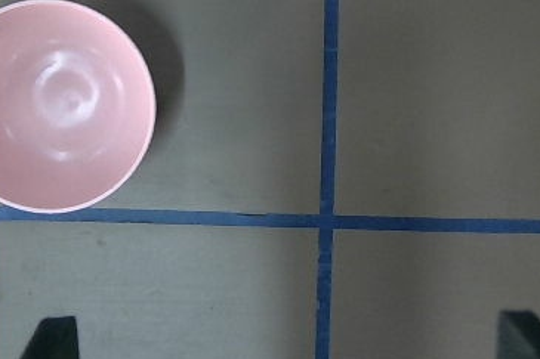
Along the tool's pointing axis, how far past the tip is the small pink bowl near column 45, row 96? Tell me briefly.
About 0.31 m, forward only.
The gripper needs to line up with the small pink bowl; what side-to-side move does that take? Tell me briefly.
It's 0.14 m to the left.
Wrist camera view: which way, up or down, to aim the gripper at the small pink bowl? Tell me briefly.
Up, in its own frame.
